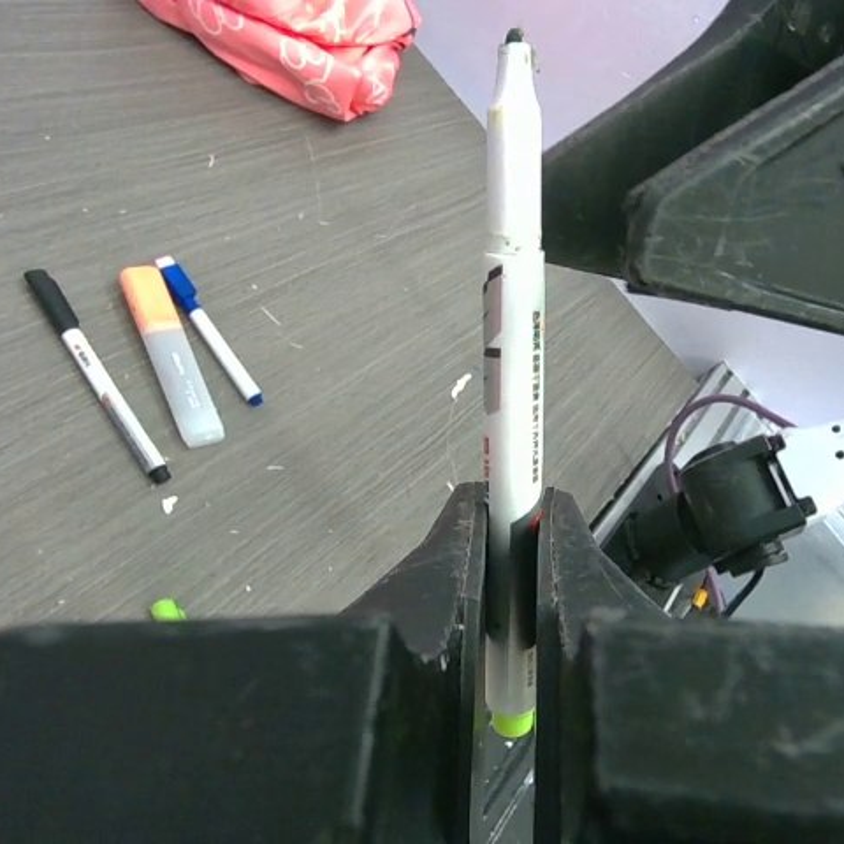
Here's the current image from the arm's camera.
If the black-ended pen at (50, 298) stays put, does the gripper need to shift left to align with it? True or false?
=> true
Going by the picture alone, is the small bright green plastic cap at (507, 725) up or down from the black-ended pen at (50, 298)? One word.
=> down
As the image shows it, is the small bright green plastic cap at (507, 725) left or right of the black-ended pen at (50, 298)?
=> right
